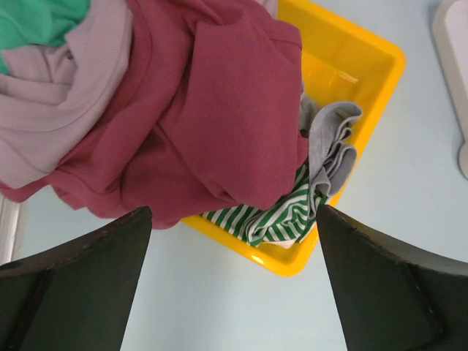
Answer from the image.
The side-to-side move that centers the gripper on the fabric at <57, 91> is 0.143 m left.
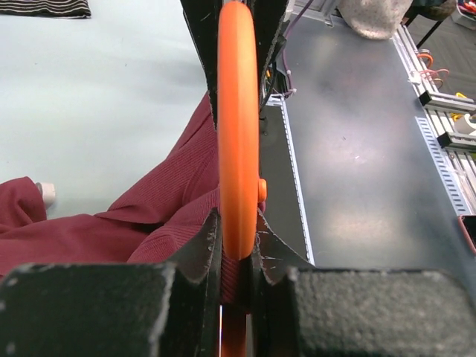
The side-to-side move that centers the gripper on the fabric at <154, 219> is 0.096 m left.
